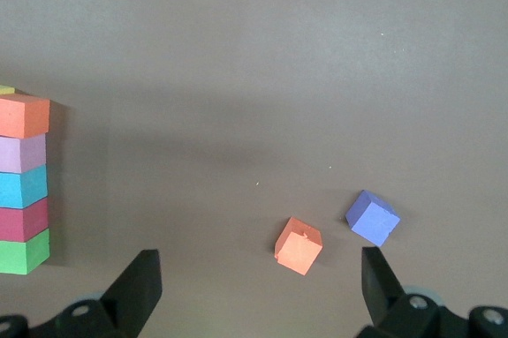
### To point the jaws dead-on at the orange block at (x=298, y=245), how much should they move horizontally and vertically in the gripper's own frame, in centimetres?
3.6 cm to the right, 18.1 cm down

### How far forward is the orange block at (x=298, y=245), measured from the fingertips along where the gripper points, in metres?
0.380 m

